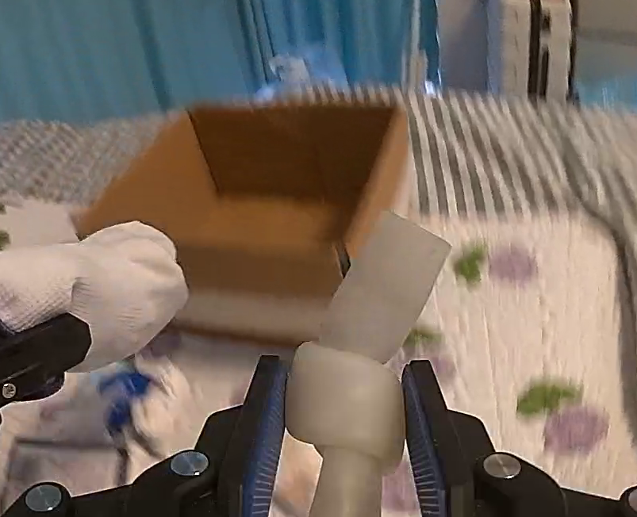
Q1. The box at column 263, row 189 — depth?
A1. 19.5in.

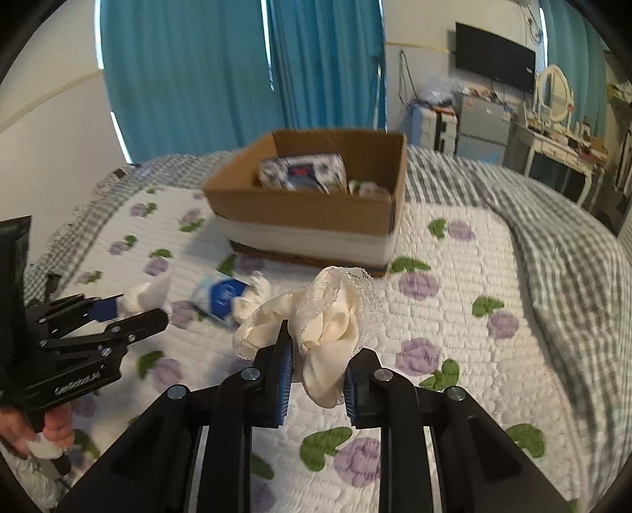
Q2. The spot at column 373, row 118 — depth?
A2. 68.3in.

